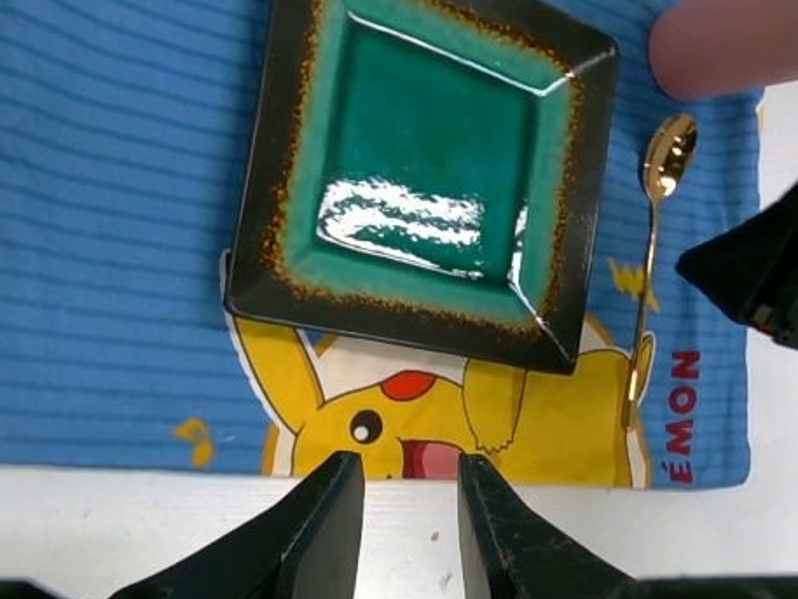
What's the z-distance of the pink cup near (x=760, y=32) from the camera? Give it in centimetres. Digits only.
Answer: 37.3
How far off are the gripper fingertips from the plate near (x=419, y=154)? Give it in centimetres. Digits only.
Answer: 26.1
Where is the pink cup near (x=760, y=32) left-right relative to the gripper fingers, and how far? Give it in centimetres. Digits only. Count left as positive.
Answer: -18.8
